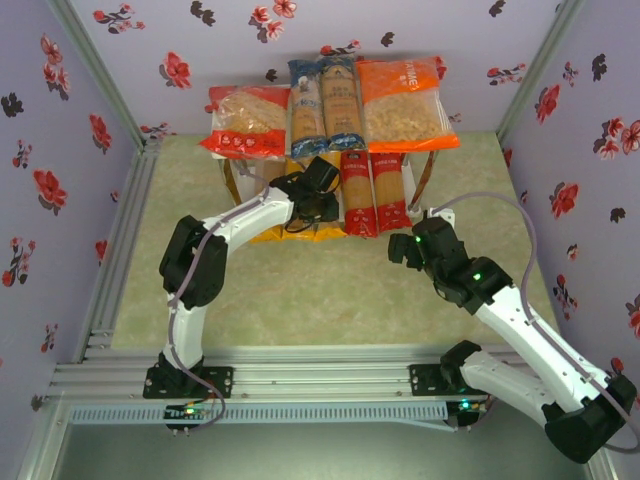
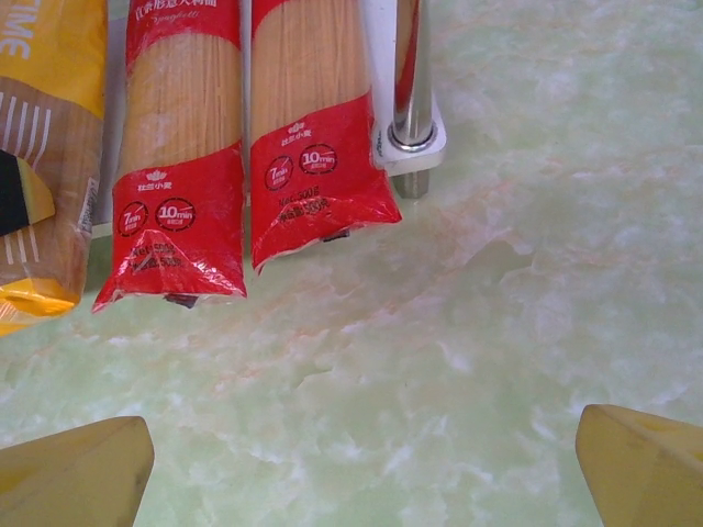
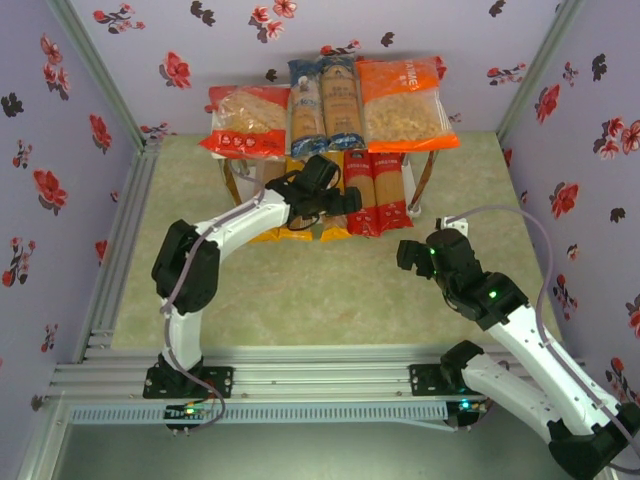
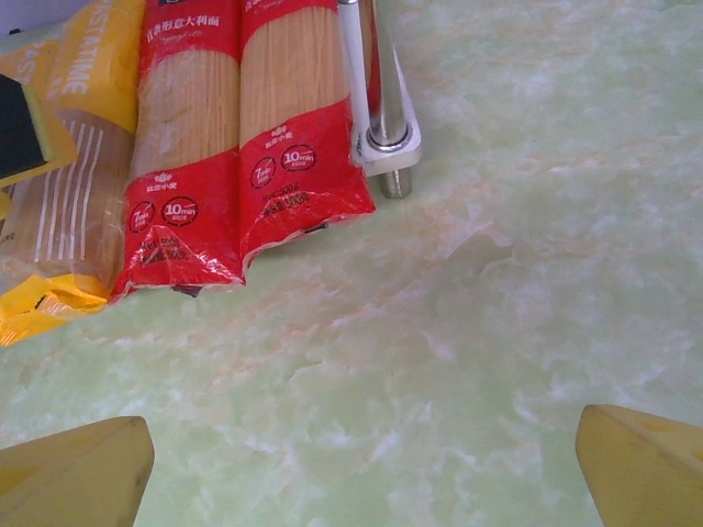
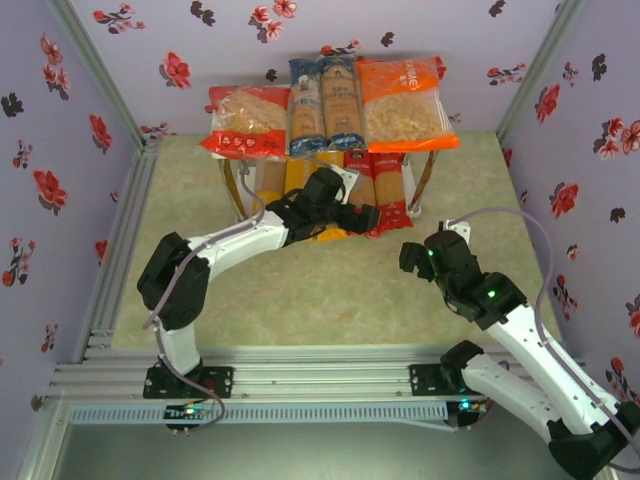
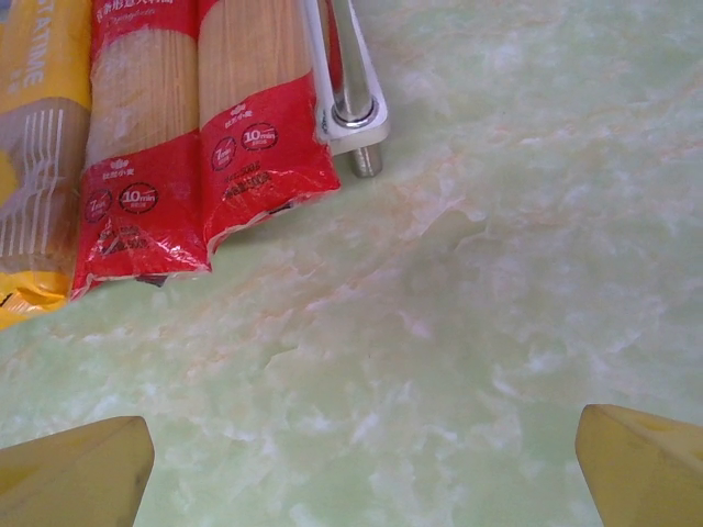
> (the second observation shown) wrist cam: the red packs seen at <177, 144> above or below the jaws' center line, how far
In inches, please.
1.2 inches up
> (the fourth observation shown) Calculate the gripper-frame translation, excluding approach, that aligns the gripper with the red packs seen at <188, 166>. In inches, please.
4.2 inches left, 0.6 inches up
